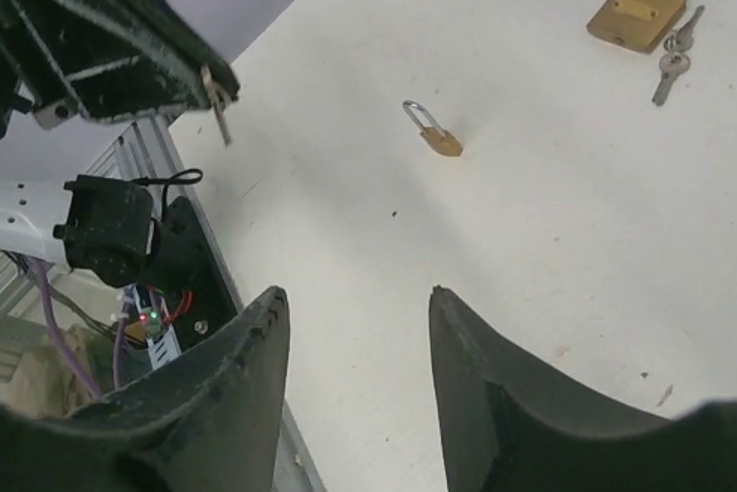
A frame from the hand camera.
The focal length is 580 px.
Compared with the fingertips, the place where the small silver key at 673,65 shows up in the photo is higher.
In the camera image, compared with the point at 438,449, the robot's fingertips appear higher.
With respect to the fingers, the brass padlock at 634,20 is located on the right.
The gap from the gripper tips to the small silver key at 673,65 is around 15.1 inches.
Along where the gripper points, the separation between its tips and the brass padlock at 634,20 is 12.8 inches.
